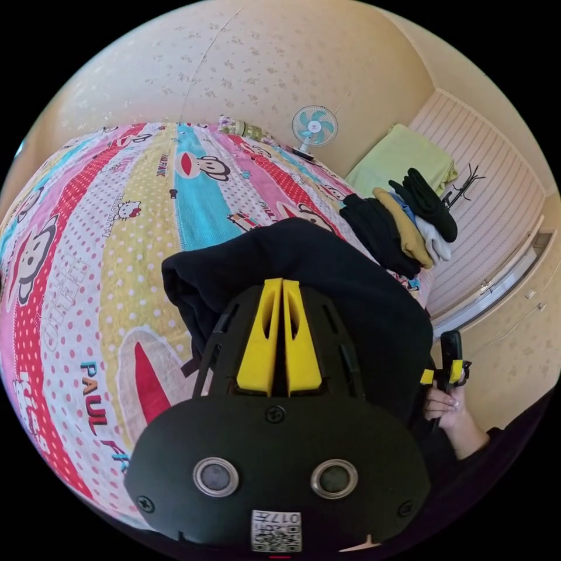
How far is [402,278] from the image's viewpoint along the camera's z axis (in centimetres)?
53.6

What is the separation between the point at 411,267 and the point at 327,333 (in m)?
0.670

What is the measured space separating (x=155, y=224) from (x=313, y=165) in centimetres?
123.0

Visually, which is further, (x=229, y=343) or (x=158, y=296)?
(x=158, y=296)

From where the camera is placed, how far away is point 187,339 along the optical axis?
148 millimetres

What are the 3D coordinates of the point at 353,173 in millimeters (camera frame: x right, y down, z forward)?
(840, -1382, 1632)

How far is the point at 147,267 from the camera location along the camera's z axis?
16.4 cm

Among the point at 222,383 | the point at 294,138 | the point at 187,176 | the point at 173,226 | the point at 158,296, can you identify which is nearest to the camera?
the point at 222,383

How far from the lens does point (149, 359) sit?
0.117 metres

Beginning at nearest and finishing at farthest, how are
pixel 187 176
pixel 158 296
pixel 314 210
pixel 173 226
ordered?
pixel 158 296
pixel 173 226
pixel 187 176
pixel 314 210

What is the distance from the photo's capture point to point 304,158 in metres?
1.076

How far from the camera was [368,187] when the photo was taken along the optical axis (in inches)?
61.29

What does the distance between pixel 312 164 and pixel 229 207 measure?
3.567 feet

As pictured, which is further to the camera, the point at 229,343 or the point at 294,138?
the point at 294,138

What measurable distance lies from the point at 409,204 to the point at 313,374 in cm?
71.4

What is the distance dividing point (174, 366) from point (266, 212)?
353 millimetres

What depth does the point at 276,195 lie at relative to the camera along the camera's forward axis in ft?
1.451

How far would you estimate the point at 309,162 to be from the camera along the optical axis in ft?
3.348

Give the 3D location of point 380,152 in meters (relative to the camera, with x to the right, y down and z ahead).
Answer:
(1.122, -1.563, 1.335)

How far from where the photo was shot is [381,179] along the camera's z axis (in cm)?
144.1

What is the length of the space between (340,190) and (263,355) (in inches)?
41.82

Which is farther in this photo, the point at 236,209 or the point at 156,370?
the point at 236,209

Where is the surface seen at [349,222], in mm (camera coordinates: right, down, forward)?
(252, -247, 580)
